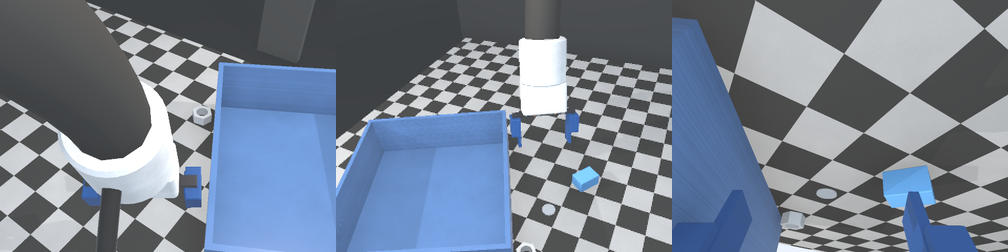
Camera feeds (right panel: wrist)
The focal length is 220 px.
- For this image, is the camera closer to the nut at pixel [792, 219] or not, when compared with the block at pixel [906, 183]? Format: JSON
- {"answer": false}
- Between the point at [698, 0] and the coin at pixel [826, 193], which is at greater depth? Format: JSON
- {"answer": "coin at pixel [826, 193]"}
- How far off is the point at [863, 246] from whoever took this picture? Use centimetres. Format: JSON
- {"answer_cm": 38.3}
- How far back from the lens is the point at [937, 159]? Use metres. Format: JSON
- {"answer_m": 0.166}
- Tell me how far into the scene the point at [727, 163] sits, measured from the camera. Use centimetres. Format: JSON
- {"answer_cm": 13.5}
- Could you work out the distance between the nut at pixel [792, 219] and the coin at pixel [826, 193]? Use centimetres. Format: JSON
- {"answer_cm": 7.7}
